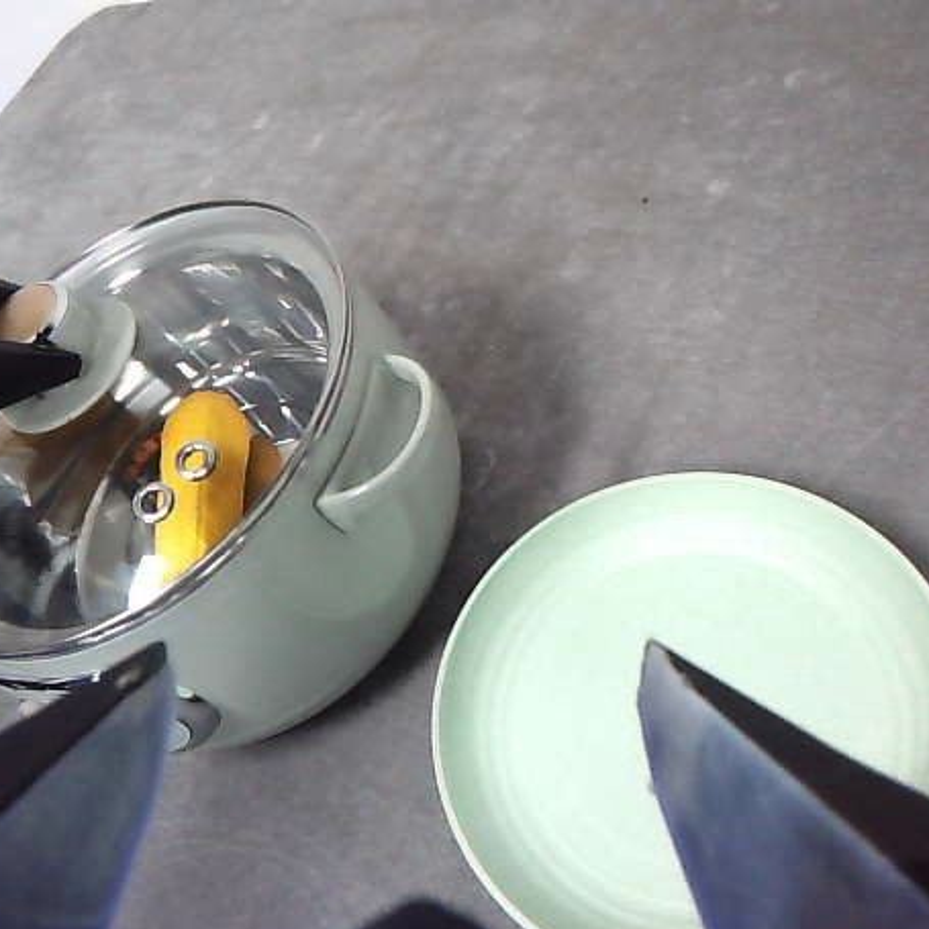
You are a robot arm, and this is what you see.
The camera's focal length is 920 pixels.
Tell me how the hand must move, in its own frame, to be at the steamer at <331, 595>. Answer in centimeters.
left: 3.1 cm / down: 10.5 cm / forward: 22.0 cm
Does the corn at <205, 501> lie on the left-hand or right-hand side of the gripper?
left
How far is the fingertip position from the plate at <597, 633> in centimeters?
around 28.4 cm
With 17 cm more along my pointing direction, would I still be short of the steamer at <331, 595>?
yes
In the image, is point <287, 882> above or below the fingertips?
below
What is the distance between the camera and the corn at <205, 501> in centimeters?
around 41.6 cm
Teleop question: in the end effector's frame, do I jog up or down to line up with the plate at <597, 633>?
down
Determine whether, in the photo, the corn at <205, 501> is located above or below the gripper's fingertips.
above
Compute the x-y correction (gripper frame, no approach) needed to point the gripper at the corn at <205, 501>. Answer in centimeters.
left: 9.1 cm / down: 8.4 cm
